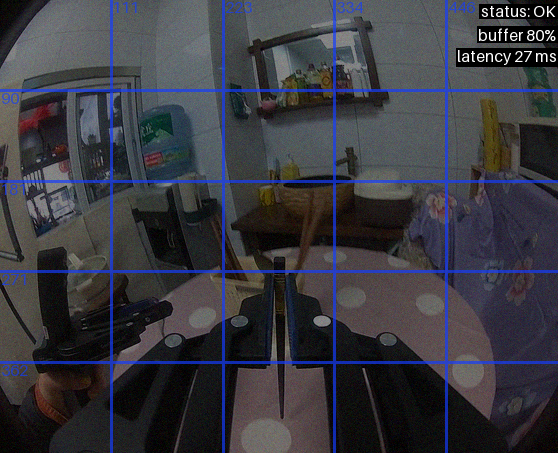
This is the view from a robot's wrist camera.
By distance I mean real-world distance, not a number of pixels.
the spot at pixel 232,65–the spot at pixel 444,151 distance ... 127.6 centimetres.
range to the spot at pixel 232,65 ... 94.6 centimetres.
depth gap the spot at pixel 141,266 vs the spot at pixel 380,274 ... 55.7 centimetres.
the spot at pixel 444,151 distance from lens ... 86.4 centimetres.
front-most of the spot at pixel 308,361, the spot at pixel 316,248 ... The spot at pixel 308,361.
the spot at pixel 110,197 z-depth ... 91.1 centimetres.
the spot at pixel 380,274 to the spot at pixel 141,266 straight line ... 121.0 centimetres.
